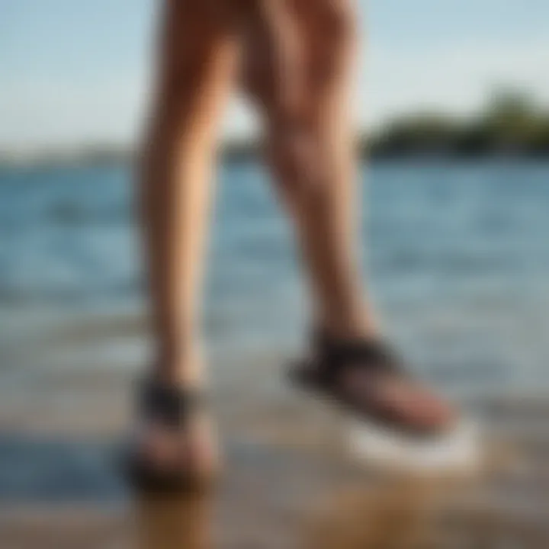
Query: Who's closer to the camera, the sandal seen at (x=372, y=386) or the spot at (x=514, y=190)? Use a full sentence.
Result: Checking the sandal seen at (x=372, y=386) against the spot at (x=514, y=190), the one with less depth is the sandal seen at (x=372, y=386).
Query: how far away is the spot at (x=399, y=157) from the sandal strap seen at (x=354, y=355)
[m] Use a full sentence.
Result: The sandal strap seen at (x=354, y=355) and the spot at (x=399, y=157) sit about 0.34 m from each other.
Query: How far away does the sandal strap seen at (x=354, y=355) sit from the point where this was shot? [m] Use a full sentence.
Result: The estimated depth of the sandal strap seen at (x=354, y=355) from the camera is 2.32 m.
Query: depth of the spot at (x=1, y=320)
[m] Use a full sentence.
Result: The spot at (x=1, y=320) has a depth from the camera of 2.57 m.
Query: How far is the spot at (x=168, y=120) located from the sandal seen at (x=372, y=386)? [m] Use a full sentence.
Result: The vector from the spot at (x=168, y=120) to the sandal seen at (x=372, y=386) has a length of 0.45 m.
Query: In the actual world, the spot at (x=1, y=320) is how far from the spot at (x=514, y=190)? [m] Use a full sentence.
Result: As the crow flies, the spot at (x=1, y=320) to the spot at (x=514, y=190) is 0.83 m.
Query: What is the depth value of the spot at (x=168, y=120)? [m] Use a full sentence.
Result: In camera coordinates, the spot at (x=168, y=120) has a depth of 2.25 m.
